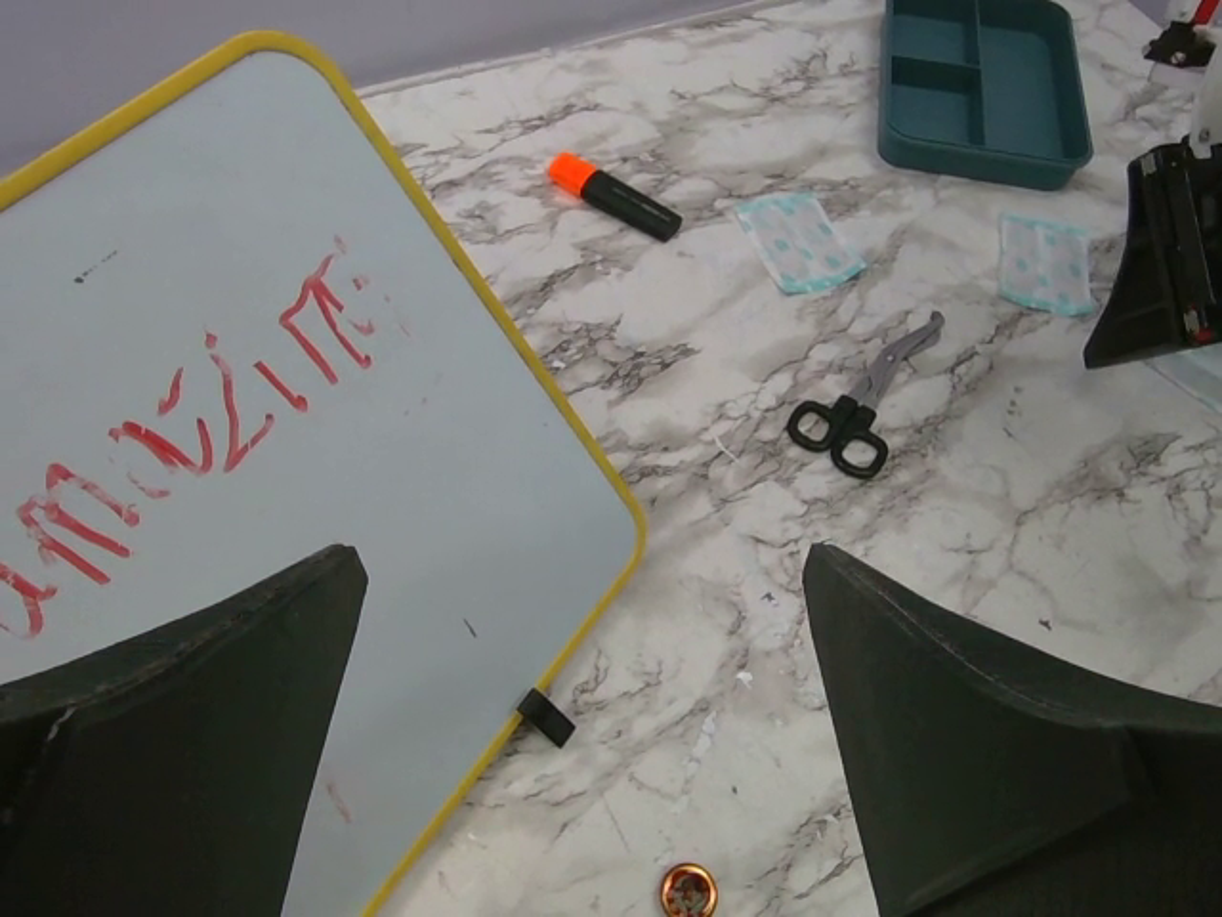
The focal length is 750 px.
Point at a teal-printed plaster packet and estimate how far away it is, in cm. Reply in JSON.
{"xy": [804, 253], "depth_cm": 53.0}
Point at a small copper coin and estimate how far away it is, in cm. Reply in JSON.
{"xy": [690, 889], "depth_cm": 33.8}
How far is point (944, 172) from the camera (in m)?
0.57
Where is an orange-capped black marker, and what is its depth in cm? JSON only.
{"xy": [583, 180], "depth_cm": 54.0}
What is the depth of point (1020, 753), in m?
0.07
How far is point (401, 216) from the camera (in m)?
0.28
